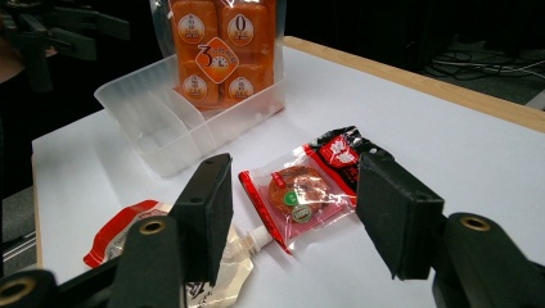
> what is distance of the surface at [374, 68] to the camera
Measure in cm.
About 50 centimeters from the camera.
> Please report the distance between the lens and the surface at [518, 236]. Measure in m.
The camera is 0.23 meters from the surface at [518, 236].
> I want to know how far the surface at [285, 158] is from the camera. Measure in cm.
Around 33 centimeters.
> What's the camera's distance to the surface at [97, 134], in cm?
Maybe 46 centimeters.
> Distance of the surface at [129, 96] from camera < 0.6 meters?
yes
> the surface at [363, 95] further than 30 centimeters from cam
yes
